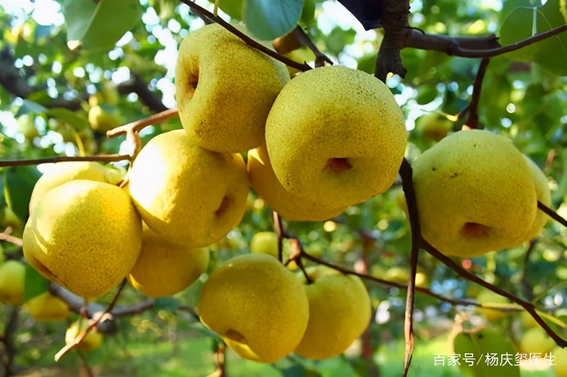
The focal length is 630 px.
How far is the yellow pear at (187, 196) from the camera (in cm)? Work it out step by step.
Endpoints: (126, 187), (249, 187)
Real size ≈ 7.8 cm
Apparent size = 249 - 126 = 123 px
Distance = focal length × real size / apparent size = 630 × 7.8 / 123 = 40.0 cm
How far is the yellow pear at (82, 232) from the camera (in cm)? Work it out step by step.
Endpoints: (86, 180), (86, 299)
Real size ≈ 7.3 cm
Apparent size = 299 - 180 = 119 px
Distance = focal length × real size / apparent size = 630 × 7.3 / 119 = 38.6 cm
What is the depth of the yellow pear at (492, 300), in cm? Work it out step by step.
Endpoints: (477, 300), (505, 312)
Real size ≈ 4.4 cm
Apparent size = √((505 - 477)² + (312 - 300)²) = 30 px
Distance = focal length × real size / apparent size = 630 × 4.4 / 30 = 92.4 cm
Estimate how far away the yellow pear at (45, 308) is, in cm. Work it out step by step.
Endpoints: (26, 306), (68, 306)
Real size ≈ 4.8 cm
Apparent size = 68 - 26 = 42 px
Distance = focal length × real size / apparent size = 630 × 4.8 / 42 = 72.0 cm
